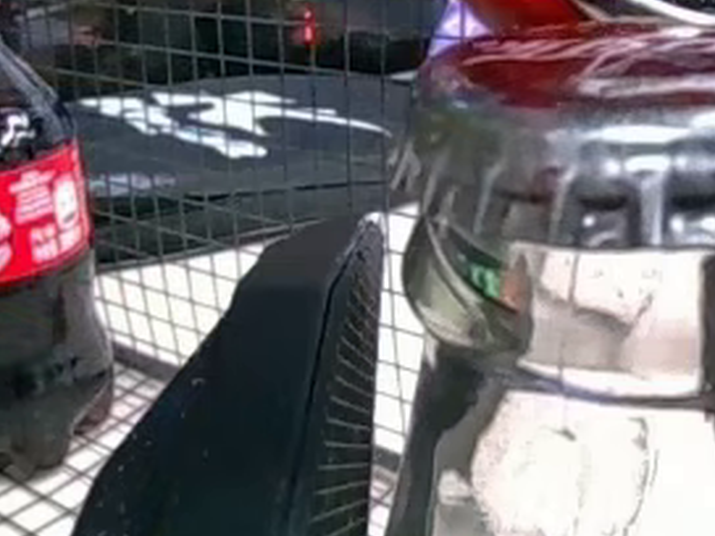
### What distance is the spot at x=279, y=366 from the camera at (millimeters)?
78

### The spot at x=214, y=487 to the spot at x=82, y=285, how far (millimeters)?
281

### quick q: the spot at x=9, y=174 under 170 mm from the cam? Answer yes or no.
no

### Is the spot at x=82, y=285 out past 200 mm from the camera? Answer yes or no.
yes

### From this vantage point, how far off is the spot at x=448, y=482 (millimeters)?
79

### Which one's further back, the spot at x=361, y=229 or the spot at x=214, y=487?
spot at x=361, y=229

